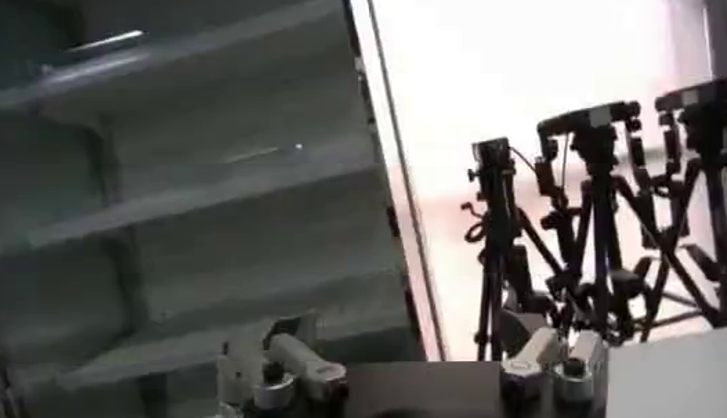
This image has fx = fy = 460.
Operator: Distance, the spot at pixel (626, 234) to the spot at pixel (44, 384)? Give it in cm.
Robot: 161.3
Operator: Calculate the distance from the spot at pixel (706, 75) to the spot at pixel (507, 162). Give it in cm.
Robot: 98.6
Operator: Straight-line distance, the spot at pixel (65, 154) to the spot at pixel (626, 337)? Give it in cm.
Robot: 162.8
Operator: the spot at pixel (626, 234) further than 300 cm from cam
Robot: No
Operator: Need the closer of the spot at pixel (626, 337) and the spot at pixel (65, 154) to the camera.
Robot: spot at pixel (626, 337)
